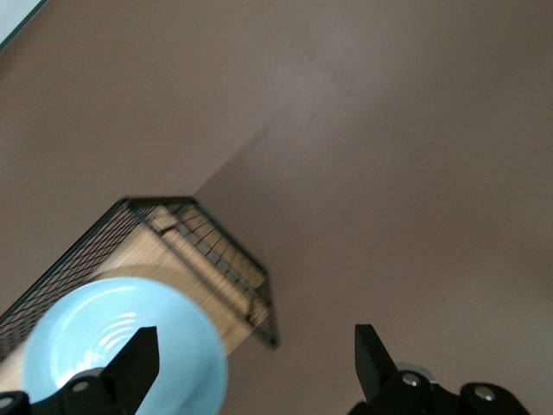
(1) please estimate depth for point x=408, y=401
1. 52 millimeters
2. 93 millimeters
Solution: 2. 93 millimeters
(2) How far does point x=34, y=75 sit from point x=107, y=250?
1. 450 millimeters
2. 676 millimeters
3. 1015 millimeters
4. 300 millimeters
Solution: 4. 300 millimeters
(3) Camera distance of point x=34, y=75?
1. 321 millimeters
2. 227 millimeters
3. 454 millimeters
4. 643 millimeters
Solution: 3. 454 millimeters
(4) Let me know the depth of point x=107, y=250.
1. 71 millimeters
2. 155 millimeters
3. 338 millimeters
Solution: 3. 338 millimeters
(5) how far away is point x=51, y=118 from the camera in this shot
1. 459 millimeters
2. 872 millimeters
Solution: 1. 459 millimeters
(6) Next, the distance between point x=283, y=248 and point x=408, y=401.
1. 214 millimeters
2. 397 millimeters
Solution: 2. 397 millimeters
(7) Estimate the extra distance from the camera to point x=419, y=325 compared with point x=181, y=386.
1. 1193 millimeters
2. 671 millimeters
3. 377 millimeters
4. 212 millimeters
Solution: 4. 212 millimeters
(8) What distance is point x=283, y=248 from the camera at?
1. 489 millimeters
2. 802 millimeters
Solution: 1. 489 millimeters
